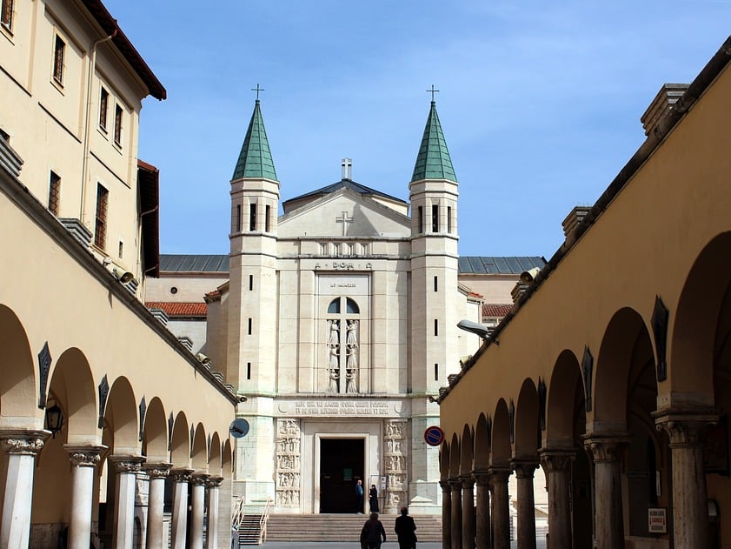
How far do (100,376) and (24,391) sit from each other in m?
3.72

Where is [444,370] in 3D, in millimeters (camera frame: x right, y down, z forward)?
(3974, 4804, 58386)

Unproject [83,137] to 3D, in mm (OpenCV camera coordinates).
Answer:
(-6960, -3362, 28607)

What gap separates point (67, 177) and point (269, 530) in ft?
91.7

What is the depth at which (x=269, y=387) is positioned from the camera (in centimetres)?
5889

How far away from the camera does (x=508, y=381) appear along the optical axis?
946 inches

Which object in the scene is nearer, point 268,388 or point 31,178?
point 31,178

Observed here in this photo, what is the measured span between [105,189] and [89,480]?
1322cm

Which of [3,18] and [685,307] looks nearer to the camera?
[685,307]

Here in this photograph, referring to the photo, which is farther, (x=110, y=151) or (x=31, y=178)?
(x=110, y=151)

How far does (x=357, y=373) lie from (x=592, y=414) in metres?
44.2

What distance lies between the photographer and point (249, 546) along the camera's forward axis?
150 ft

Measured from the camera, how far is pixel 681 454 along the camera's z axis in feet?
40.3

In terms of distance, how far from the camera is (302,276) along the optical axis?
197ft

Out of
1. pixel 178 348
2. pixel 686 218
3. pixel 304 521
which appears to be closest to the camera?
pixel 686 218

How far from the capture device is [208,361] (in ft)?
118

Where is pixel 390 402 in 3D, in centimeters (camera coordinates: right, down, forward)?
(128, 651, 5922)

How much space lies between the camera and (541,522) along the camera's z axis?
55866 mm

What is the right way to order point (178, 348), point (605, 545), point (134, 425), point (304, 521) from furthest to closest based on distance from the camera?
1. point (304, 521)
2. point (178, 348)
3. point (134, 425)
4. point (605, 545)

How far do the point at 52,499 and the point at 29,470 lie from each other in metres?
11.9

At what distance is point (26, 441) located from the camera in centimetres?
1536

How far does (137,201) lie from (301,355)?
81.4 ft

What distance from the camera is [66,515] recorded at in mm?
28247
